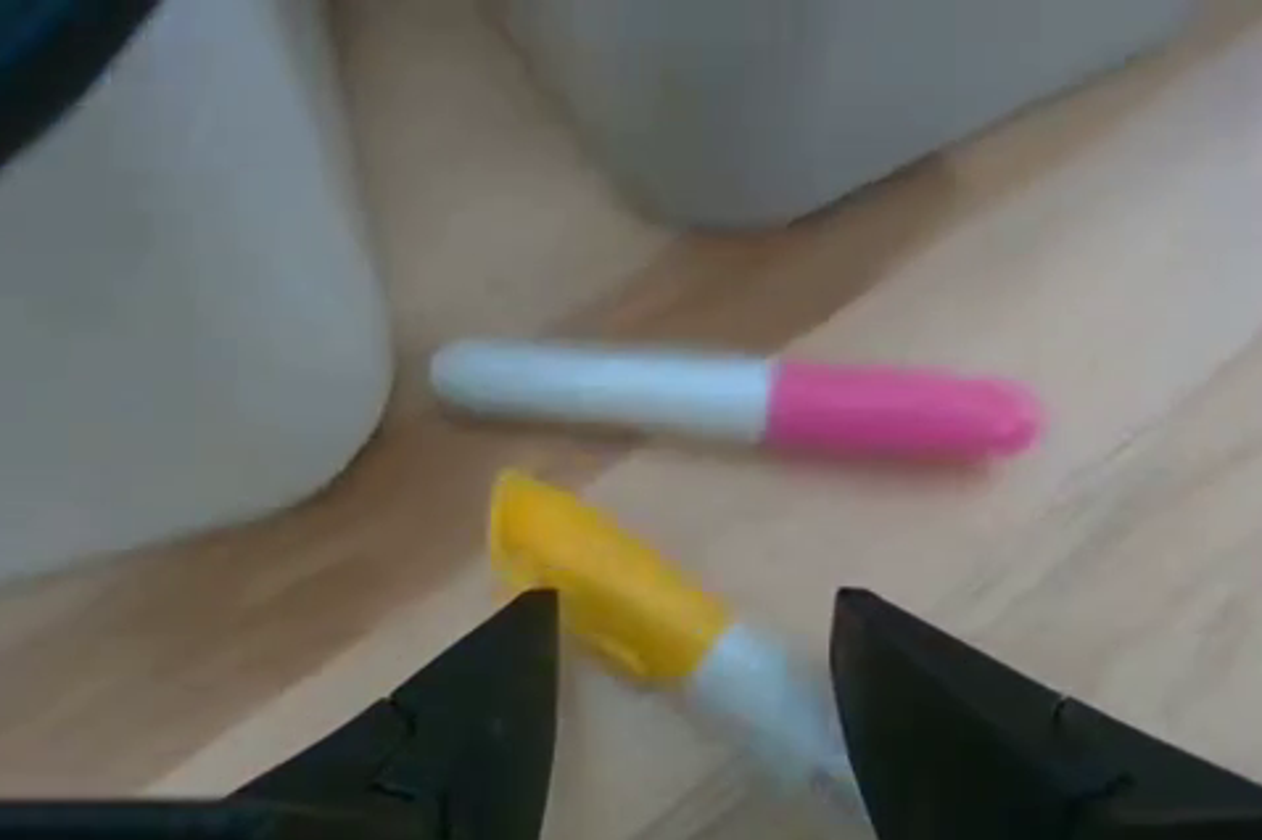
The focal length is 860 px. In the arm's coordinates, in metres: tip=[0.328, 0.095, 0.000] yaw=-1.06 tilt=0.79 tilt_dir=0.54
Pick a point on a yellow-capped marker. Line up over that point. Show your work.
Yellow-capped marker: pixel (632, 603)
Spot straight below the gripper: (700, 645)
Error right in the image ≈ -0.008 m
Error up in the image ≈ 0.006 m
Image right, in the arm's axes = (cos(yaw), sin(yaw)) = (cos(-1.06), sin(-1.06)) = (0.489, -0.872)
Image up, in the arm's axes = (-sin(yaw), cos(yaw)) = (0.872, 0.489)
Move = error right · image right + error up · image up = -0.008 · (0.489, -0.872) + 0.006 · (0.872, 0.489) = (0.001, 0.010) m
Target = tip + move = (0.328, 0.095) + (0.001, 0.010) = (0.329, 0.105) m
Length of the move = √(0.001² + 0.010²) = 0.010 m
Lined up already (within 0.02 m)? 0.010 < 0.02, so yes
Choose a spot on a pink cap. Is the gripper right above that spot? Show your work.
Pink cap: pixel (904, 410)
Spot straight below the gripper: (700, 645)
Error right in the image ≈ 0.031 m
Error up in the image ≈ 0.033 m
Image right, in the arm's axes = (cos(yaw), sin(yaw)) = (cos(-1.06), sin(-1.06)) = (0.489, -0.872)
Image up, in the arm's axes = (-sin(yaw), cos(yaw)) = (0.872, 0.489)
Move = error right · image right + error up · image up = 0.031 · (0.489, -0.872) + 0.033 · (0.872, 0.489) = (0.044, -0.011) m
Target = tip + move = (0.328, 0.095) + (0.044, -0.011) = (0.372, 0.084) m
Length of the move = √(0.044² + (-0.011)²) = 0.045 m
Lined up (within 0.02 m)? 0.045 ≥ 0.02, so no
